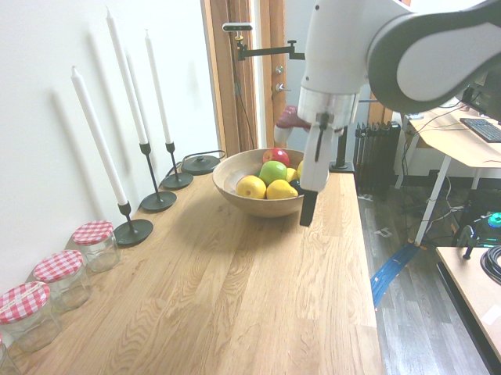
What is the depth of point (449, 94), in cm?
32.1
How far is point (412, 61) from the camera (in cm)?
30.4
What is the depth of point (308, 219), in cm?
51.9
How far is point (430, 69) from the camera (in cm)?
30.3
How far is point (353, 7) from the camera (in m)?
0.368
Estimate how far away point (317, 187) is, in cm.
43.1
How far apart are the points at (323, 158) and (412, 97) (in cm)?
12.6
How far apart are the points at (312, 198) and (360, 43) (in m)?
0.227
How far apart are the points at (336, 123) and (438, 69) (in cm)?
15.2
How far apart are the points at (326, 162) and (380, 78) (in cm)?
12.1
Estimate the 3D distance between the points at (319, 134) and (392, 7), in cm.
17.8
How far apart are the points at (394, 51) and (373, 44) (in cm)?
7.4
